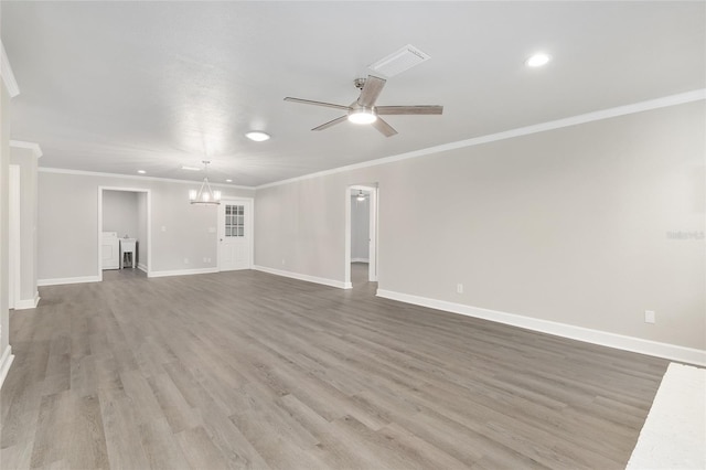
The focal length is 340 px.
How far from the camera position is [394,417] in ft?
7.64

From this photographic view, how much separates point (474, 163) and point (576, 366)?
9.52ft

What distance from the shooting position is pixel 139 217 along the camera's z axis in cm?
1035

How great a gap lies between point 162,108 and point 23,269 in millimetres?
4046

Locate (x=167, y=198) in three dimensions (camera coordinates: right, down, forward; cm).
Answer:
(-486, -97, 884)

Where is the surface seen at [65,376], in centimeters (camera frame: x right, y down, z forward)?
(-248, 122, 292)

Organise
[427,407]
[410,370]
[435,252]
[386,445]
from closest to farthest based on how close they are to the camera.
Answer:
[386,445] < [427,407] < [410,370] < [435,252]

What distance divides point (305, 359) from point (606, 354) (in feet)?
10.2

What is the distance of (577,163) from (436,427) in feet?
11.3

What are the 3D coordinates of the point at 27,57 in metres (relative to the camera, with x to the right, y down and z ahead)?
(-2.49, -1.35, 2.58)

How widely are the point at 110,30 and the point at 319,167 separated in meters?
4.98

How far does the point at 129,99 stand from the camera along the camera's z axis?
338 cm

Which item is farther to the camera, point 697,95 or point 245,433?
point 697,95

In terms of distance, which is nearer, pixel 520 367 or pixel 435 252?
pixel 520 367

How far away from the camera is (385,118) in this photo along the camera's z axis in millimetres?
3990

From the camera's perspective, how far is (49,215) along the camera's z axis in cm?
733

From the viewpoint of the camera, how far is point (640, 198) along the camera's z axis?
358cm

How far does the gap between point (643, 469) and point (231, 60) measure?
3.70 meters

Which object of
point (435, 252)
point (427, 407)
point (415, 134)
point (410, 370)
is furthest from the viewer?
point (435, 252)

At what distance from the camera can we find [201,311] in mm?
5188

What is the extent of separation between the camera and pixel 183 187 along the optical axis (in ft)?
29.8

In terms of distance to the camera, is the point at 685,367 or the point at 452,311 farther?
the point at 452,311

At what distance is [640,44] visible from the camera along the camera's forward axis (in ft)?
7.89
